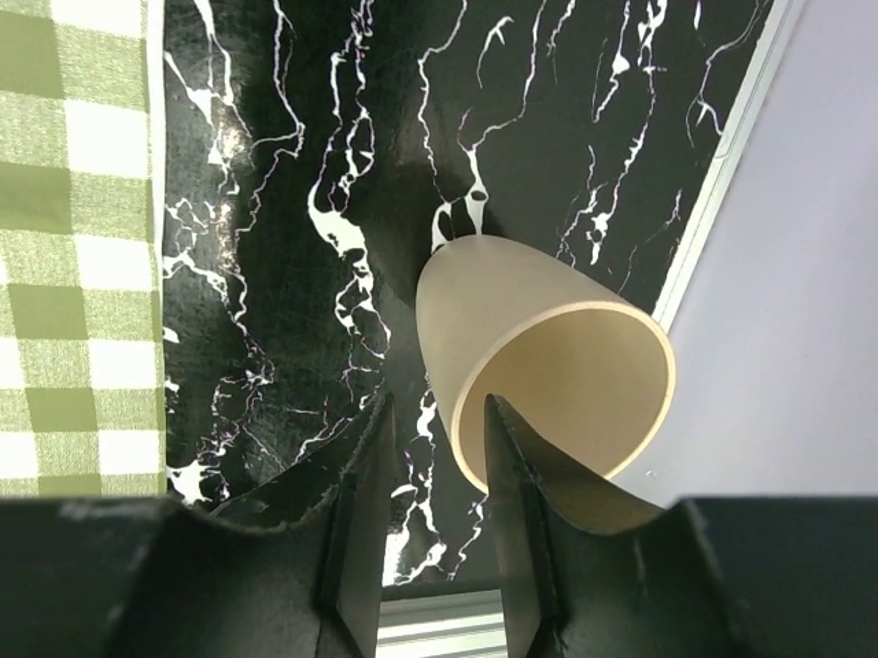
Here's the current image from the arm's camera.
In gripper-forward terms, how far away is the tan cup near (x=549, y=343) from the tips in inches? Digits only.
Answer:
3
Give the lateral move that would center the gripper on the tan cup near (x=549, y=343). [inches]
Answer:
right by 2
